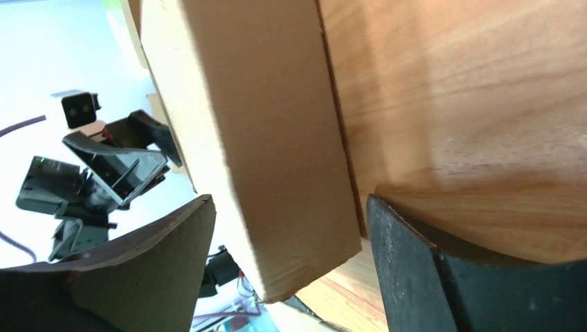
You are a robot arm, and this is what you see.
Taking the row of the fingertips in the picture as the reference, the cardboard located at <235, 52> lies above it.
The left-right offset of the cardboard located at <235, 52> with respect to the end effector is 1.7cm to the left.
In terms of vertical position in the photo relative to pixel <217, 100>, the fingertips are further down.
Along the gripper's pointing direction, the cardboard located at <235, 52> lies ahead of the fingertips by 3.2cm.
